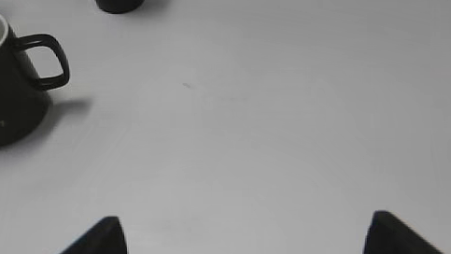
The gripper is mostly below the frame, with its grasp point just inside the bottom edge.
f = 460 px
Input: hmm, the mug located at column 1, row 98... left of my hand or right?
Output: left
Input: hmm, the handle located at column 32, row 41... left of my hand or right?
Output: left
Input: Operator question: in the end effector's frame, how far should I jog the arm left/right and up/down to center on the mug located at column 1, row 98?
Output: 7.5 inches left / 1.4 inches down
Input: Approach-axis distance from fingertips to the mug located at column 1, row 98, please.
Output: 10.1 inches
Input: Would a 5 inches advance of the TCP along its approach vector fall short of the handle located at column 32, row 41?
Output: yes
